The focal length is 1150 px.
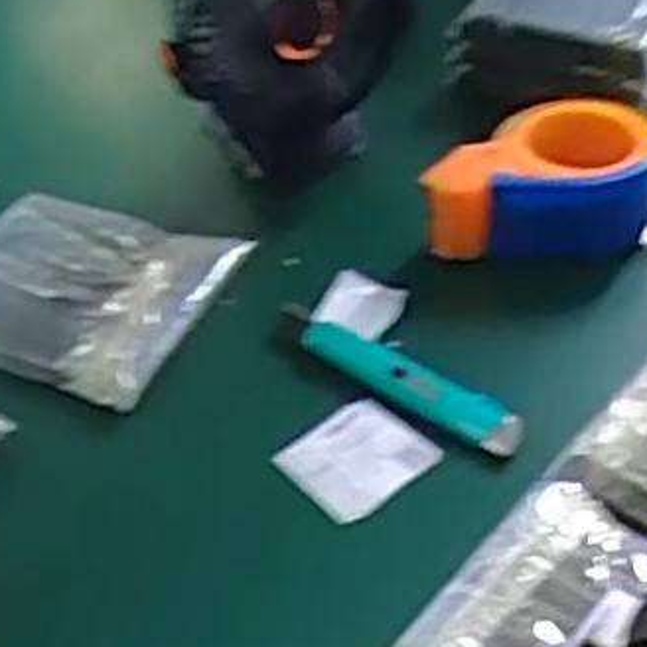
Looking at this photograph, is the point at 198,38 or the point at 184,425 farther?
the point at 198,38

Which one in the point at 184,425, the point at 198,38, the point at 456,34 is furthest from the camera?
the point at 456,34

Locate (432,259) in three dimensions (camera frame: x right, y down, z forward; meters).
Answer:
(0.070, -0.040, 0.748)

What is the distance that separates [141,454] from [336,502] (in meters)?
0.123

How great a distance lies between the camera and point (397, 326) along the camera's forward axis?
2.306 ft

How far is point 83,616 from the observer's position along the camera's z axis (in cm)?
65.0

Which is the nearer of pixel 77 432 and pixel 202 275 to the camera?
pixel 77 432

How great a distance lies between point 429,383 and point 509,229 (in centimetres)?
11.8

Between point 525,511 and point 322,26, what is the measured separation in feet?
1.175

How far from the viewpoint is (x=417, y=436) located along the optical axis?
64.6 centimetres

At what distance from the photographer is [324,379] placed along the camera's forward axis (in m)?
0.685

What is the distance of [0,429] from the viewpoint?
0.681 meters

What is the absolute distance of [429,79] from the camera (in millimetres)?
866

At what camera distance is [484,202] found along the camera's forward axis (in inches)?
28.75

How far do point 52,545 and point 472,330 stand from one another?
0.281 metres

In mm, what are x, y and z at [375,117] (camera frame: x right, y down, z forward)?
(37, -144, 845)

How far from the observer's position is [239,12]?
2.462 ft

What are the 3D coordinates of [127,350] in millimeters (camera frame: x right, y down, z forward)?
(-120, 17, 705)

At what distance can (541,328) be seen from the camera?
27.44 inches

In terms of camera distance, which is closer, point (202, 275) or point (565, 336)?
point (565, 336)

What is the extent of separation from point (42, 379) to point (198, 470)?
134mm

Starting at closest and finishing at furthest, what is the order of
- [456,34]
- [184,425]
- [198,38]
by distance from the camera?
[184,425], [198,38], [456,34]

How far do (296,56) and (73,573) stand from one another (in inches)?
13.93
